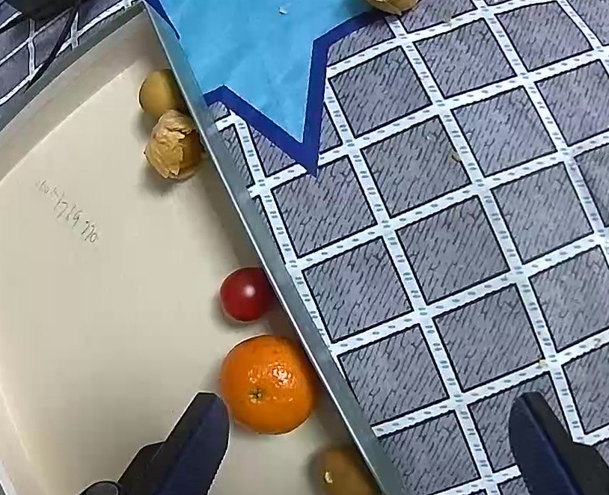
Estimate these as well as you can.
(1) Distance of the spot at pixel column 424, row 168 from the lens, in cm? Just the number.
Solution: 17.7
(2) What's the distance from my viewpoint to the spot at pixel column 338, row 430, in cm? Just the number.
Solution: 17.2
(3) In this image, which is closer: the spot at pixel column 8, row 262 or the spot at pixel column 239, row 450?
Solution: spot at pixel column 239, row 450
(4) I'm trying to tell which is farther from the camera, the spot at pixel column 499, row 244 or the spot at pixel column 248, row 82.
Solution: spot at pixel column 248, row 82
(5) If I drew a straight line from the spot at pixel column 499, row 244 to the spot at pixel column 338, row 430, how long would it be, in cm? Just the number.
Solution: 9.8
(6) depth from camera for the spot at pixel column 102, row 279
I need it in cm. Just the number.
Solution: 20.7
